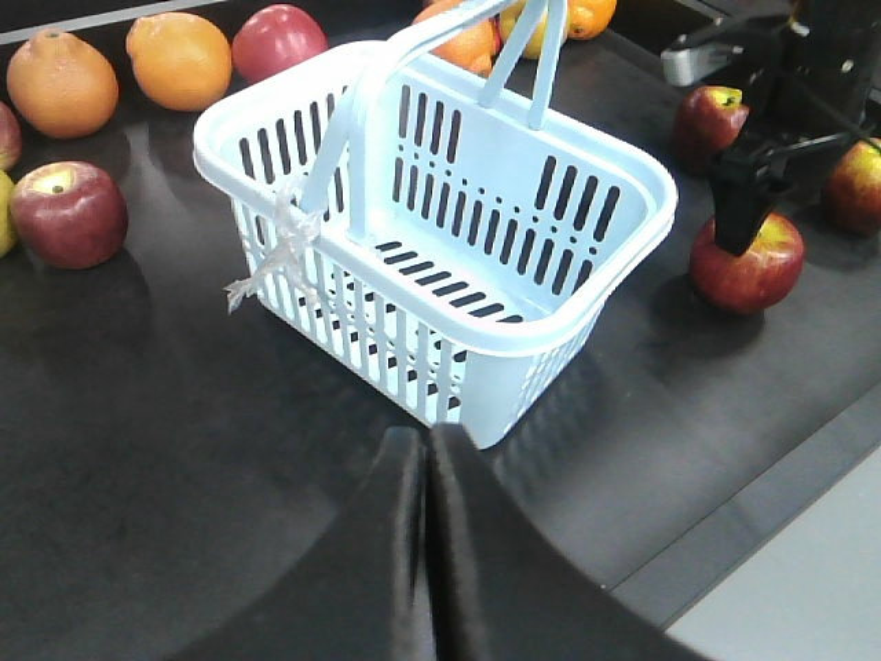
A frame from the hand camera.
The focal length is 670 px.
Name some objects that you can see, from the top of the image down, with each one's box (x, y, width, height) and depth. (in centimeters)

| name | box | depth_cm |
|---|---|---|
| white plastic basket | [194, 0, 483, 448] | 55.4 |
| red apple | [231, 4, 98, 80] | 65.0 |
| orange fruit | [125, 11, 108, 101] | 63.6 |
| orange fruit | [7, 29, 111, 109] | 59.9 |
| red apple | [10, 161, 118, 108] | 49.7 |
| red apple | [688, 212, 117, 103] | 49.2 |

